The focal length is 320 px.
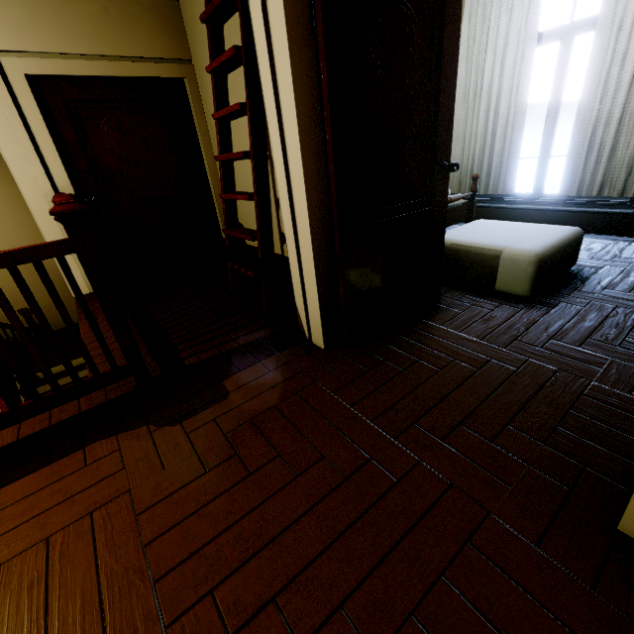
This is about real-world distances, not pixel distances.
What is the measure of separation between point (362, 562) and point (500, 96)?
15.7ft

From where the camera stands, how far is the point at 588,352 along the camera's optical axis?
1.80 metres

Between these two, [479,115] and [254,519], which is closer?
[254,519]

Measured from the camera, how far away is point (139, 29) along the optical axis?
10.9ft

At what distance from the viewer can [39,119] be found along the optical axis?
3078 millimetres

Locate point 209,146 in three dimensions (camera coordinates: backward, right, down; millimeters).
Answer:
(-4055, -1375, -2186)

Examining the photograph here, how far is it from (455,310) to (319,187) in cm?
140

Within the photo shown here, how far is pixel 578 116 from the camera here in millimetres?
3289

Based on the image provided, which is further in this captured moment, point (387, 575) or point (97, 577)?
point (97, 577)

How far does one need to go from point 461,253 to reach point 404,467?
1.96 meters

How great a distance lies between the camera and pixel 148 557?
1095 millimetres

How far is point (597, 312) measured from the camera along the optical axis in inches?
85.1

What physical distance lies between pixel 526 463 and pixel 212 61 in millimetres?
3137

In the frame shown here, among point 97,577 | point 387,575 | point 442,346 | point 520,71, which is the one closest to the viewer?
point 387,575

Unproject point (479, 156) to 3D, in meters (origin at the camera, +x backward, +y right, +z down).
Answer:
(-4.17, 2.14, -2.12)

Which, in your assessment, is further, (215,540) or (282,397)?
(282,397)

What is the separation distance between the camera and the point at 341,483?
1257mm

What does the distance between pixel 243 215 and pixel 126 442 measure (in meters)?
3.17

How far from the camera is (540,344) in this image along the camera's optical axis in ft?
6.30

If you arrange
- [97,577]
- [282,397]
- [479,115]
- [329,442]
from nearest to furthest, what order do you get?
[97,577] < [329,442] < [282,397] < [479,115]

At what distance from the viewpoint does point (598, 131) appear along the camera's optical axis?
3.21 meters

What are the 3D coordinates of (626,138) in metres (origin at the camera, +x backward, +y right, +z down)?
(-3.08, 3.00, -1.74)

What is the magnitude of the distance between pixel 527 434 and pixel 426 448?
0.44 meters
